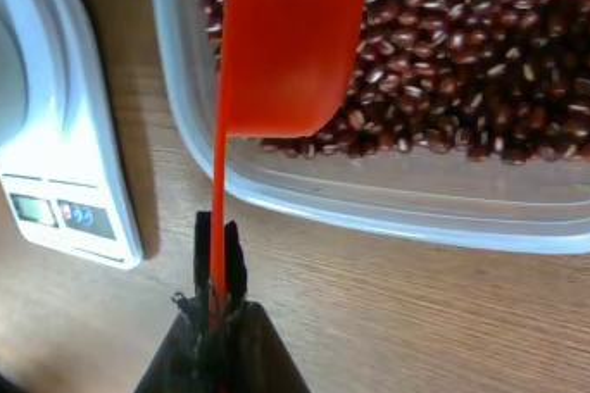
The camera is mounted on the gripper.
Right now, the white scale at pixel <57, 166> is 31 centimeters from the gripper tips.
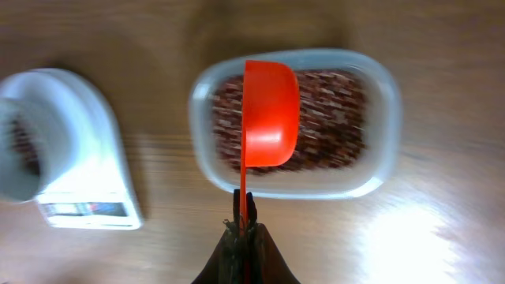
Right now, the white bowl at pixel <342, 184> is 14 centimeters from the gripper tips.
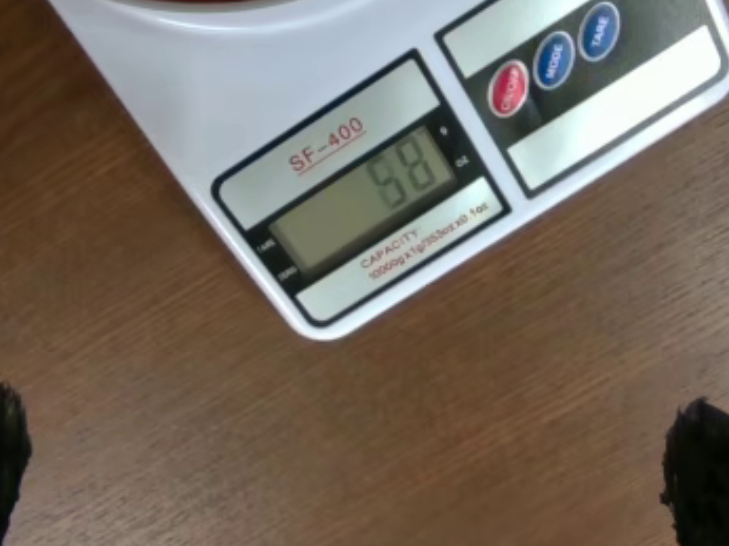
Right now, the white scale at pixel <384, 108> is 11 centimeters from the gripper tips.
